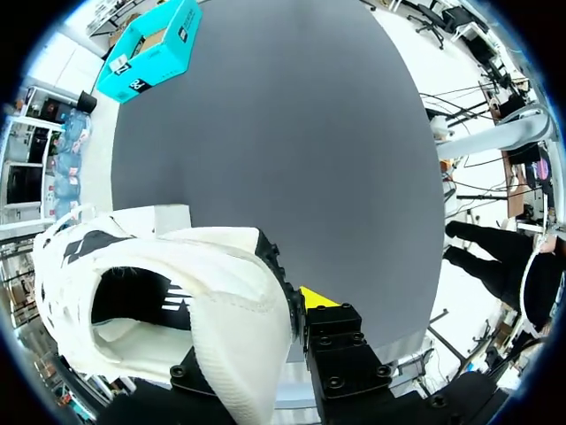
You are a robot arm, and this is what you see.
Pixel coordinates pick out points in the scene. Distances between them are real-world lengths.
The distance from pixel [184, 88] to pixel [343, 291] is 26.9in.
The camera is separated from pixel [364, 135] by 14.9in.
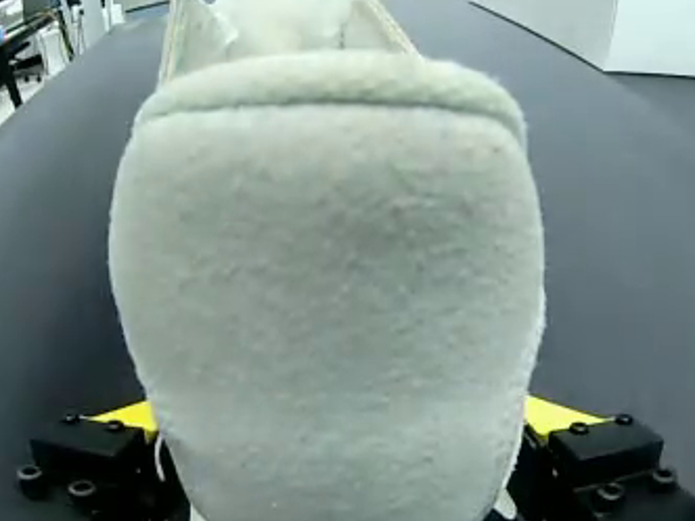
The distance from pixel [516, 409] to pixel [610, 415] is 3.9in.
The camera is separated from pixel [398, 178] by 2.0in.
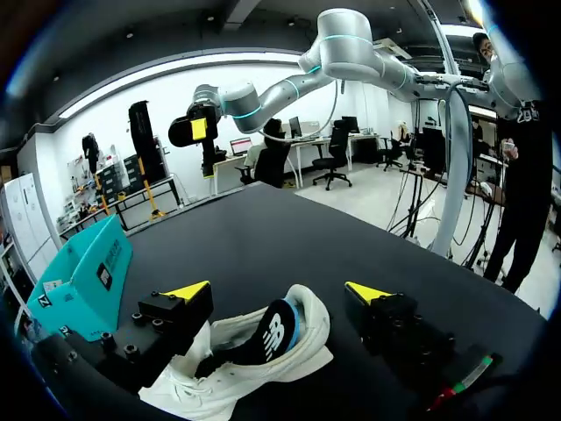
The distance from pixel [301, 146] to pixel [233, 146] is 45.3in.
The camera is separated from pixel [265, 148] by 77.4in.
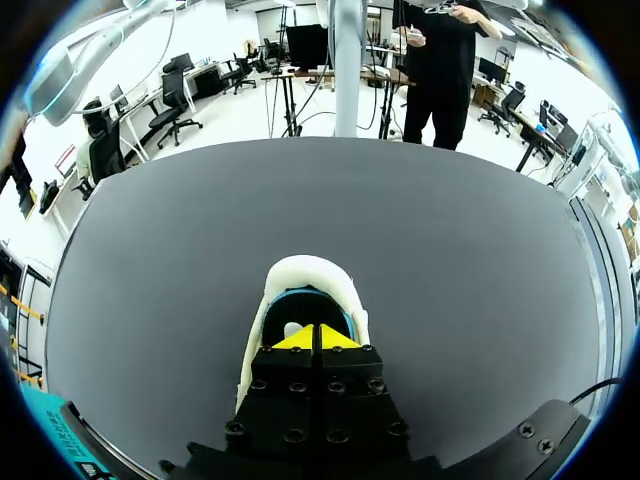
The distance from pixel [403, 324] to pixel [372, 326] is 1.3in.
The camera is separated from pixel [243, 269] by 9.2in.
